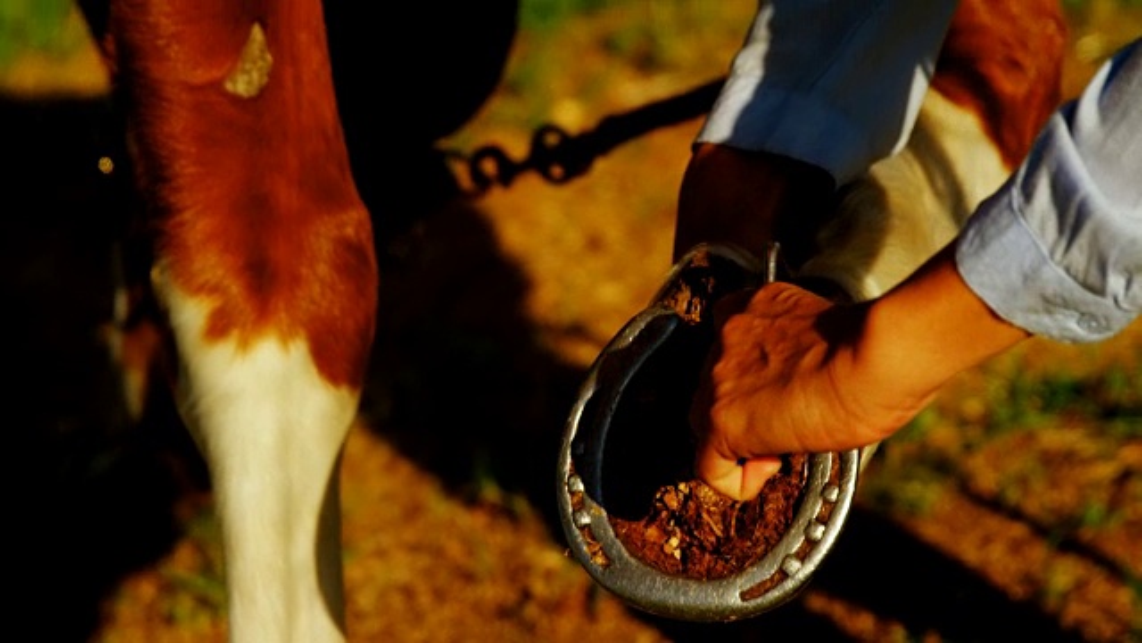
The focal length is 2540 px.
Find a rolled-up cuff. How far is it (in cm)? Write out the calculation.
Position in the image: (1030, 279)
Edges: (968, 225), (1105, 338)
Size in pixels = √((1105 - 968)² + (338 - 225)²) = 178 px
Physical size ≈ 7.5 cm
Distance = focal length × physical size / size in pixels = 2540 × 7.5 / 178 = 107.0 cm
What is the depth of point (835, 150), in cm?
136.9
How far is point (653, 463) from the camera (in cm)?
125.4
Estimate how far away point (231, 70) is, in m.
1.313
